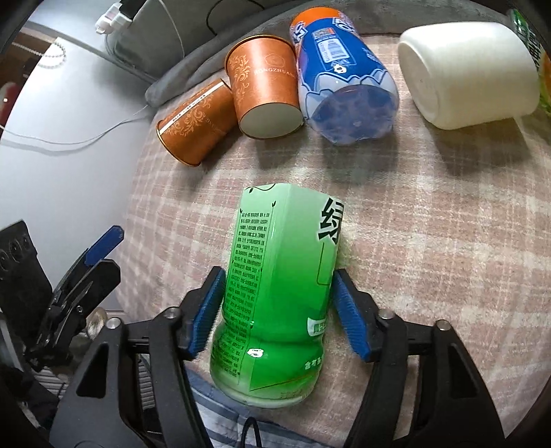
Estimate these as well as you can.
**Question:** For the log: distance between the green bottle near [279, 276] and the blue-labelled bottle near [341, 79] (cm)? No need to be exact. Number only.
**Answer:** 10

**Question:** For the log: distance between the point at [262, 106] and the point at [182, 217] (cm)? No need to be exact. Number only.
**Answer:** 16

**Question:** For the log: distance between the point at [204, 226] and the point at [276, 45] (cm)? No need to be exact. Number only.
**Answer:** 18

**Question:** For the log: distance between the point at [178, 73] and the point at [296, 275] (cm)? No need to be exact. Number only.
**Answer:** 39

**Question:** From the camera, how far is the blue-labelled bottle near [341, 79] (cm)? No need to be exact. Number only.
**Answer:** 9

